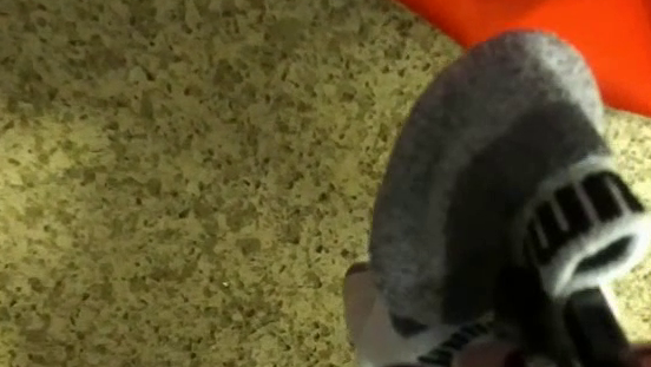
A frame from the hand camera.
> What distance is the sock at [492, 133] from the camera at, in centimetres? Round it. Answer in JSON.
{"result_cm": 15}
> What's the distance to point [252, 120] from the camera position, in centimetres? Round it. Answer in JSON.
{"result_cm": 35}
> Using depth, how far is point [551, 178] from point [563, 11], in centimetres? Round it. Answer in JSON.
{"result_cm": 15}
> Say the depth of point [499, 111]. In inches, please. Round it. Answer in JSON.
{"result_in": 6}
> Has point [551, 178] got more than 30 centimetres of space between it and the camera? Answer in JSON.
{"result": false}
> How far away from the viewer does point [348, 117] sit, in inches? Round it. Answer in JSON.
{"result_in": 14}
